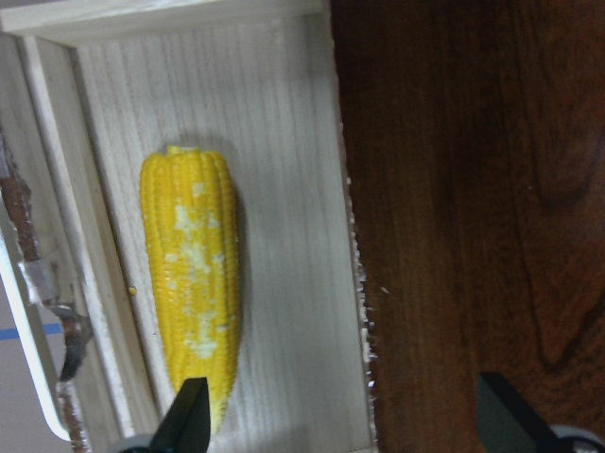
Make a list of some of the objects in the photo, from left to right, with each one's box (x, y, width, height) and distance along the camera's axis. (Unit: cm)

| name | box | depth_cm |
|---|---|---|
| wooden drawer | [0, 0, 372, 453] | 25.7 |
| yellow corn cob | [140, 146, 99, 287] | 22.7 |

